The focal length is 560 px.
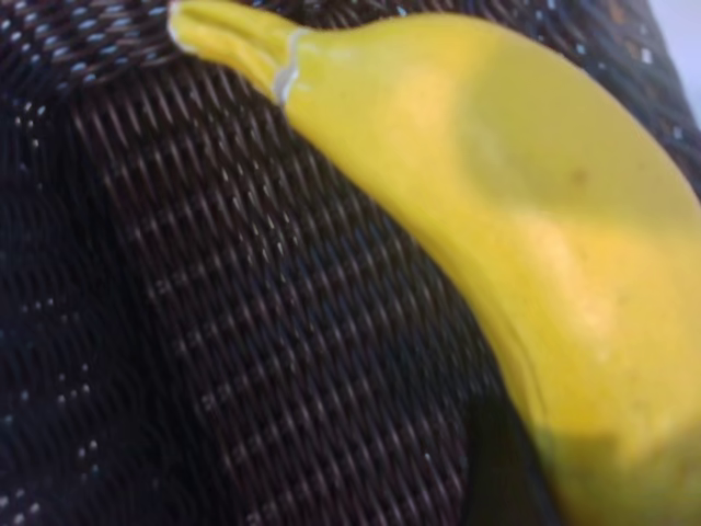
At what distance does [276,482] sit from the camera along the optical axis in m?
0.239

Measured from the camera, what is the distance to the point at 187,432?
233 mm

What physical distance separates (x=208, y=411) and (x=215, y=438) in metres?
0.012

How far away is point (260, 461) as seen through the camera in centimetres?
23.8

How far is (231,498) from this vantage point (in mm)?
233

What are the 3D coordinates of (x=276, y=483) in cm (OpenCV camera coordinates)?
(-3.3, 9.8, 23.9)

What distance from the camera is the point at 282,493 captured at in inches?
9.38

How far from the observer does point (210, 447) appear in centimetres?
23.4

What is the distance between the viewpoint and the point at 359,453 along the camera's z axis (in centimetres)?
24.8

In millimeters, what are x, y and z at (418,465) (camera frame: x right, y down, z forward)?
(29, 96, 252)

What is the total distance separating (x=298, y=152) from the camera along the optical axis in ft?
0.852

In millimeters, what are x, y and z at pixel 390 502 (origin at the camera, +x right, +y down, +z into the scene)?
(16, 110, 247)

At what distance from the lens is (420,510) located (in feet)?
0.817
